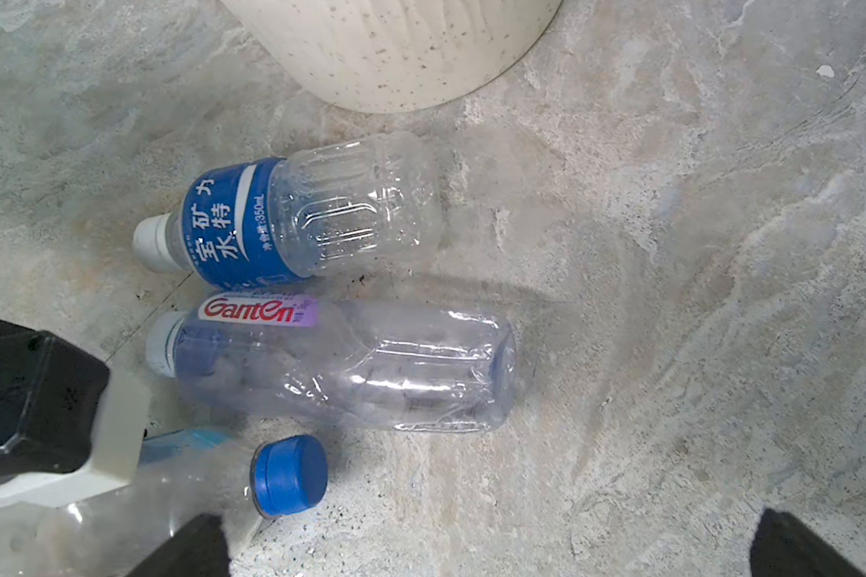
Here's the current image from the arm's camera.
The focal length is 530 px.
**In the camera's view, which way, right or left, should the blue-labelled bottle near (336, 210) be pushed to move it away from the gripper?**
Left.

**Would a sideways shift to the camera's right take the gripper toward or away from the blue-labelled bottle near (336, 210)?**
Away from.

